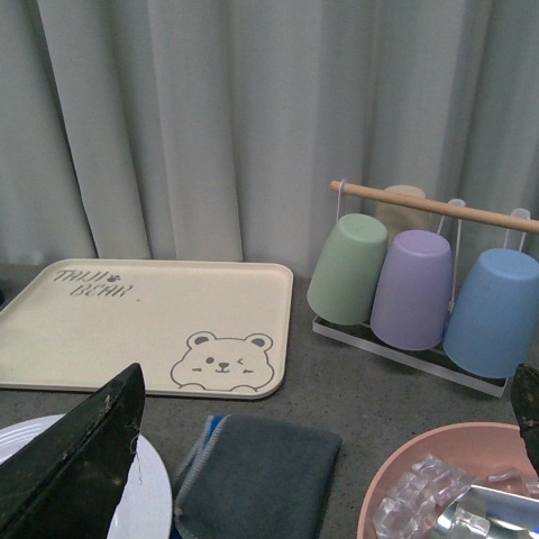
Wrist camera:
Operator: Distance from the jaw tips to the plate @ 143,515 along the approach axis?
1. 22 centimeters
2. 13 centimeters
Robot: 2.
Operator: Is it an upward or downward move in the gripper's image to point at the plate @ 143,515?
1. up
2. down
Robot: 2.
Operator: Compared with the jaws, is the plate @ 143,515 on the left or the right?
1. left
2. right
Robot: 1.
